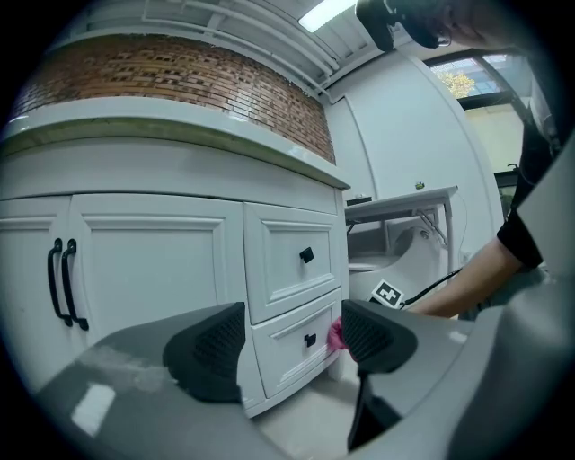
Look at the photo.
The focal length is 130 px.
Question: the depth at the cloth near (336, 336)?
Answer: The cloth near (336, 336) sits about 329 millimeters away.

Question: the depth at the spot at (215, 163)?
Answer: The spot at (215, 163) sits about 201 millimeters away.

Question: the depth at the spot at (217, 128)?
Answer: The spot at (217, 128) sits about 167 millimeters away.

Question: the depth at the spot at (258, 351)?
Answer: The spot at (258, 351) sits about 208 millimeters away.

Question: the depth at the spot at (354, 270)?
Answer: The spot at (354, 270) sits about 678 millimeters away.

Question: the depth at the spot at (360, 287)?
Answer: The spot at (360, 287) sits about 643 millimeters away.

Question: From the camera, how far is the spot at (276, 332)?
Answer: It's roughly 238 millimeters from the lens.

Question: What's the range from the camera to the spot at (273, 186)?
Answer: Maybe 275 millimeters.

